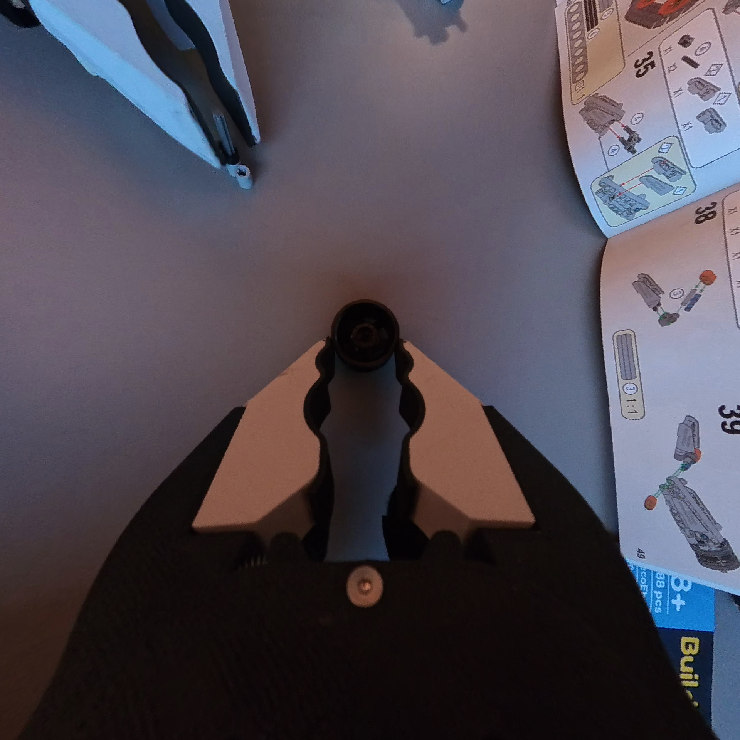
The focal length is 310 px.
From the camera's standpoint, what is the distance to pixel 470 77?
0.635 feet

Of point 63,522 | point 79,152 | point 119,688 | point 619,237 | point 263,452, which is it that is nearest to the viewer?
point 119,688

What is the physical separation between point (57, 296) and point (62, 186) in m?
0.054

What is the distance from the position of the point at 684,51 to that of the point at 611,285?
108 millimetres

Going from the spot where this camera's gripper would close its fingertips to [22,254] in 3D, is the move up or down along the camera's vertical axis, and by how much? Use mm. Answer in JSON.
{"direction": "up", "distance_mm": 38}

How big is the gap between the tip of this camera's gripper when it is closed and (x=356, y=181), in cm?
9.2

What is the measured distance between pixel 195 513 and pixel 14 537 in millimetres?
125

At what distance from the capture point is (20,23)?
0.128 m

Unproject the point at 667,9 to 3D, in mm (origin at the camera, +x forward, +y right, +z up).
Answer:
(159, 152, 185)

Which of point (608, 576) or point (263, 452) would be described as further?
point (263, 452)

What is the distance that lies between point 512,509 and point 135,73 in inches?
7.42

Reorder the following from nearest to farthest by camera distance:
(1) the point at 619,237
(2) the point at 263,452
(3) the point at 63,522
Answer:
(2) the point at 263,452 < (3) the point at 63,522 < (1) the point at 619,237

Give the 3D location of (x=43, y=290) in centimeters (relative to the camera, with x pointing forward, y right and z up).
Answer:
(13.8, -14.5, 3.5)

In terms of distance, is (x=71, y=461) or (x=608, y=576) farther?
(x=71, y=461)

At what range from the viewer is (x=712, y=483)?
138 mm

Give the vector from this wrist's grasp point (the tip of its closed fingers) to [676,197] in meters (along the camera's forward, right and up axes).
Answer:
(0.007, 0.160, 0.076)

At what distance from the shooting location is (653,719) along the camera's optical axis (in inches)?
1.50

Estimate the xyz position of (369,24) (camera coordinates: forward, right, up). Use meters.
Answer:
(0.187, -0.001, 0.208)

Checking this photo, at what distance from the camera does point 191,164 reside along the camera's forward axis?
157 millimetres

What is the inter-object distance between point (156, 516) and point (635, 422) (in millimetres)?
205

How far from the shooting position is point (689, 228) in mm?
154

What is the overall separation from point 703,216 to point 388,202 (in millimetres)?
155

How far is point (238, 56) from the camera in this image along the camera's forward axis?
0.134 m

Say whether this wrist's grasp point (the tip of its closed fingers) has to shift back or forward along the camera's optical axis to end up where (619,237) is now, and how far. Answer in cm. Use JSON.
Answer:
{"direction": "forward", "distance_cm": 3.2}

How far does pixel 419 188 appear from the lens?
0.177 metres

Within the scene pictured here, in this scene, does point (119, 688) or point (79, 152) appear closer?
point (119, 688)

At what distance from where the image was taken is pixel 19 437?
5.05 inches
